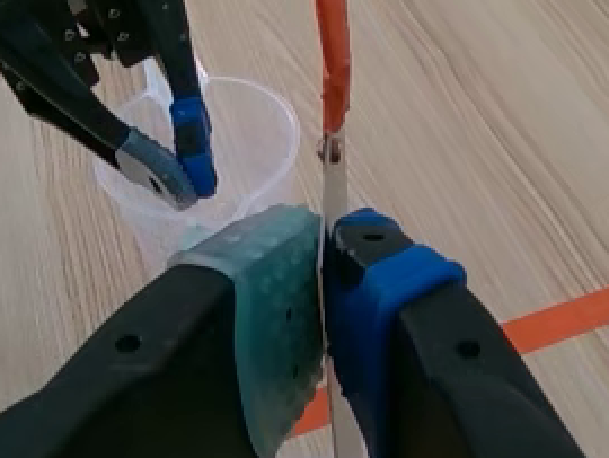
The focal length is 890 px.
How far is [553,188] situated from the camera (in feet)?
1.597

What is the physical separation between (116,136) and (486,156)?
253mm

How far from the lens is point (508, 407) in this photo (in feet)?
0.254

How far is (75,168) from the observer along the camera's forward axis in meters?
0.531

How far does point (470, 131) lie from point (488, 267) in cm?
9.9

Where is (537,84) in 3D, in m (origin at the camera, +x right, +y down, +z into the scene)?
(0.146, -0.090, 0.539)

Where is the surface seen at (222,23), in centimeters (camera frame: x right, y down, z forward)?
(-5.4, -13.8, 60.1)

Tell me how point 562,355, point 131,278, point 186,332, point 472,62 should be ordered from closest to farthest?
1. point 186,332
2. point 562,355
3. point 131,278
4. point 472,62

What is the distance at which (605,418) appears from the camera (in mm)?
399

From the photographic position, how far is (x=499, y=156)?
50.6 cm

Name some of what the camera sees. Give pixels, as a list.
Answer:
- empty beaker [249,143]

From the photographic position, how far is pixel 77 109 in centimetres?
31.3

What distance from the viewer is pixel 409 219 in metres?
0.484

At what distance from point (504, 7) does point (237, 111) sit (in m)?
0.237

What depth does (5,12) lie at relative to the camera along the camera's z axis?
11.88 inches

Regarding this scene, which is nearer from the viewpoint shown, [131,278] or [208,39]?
[131,278]

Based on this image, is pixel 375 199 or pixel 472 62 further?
pixel 472 62

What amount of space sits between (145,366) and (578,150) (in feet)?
1.497
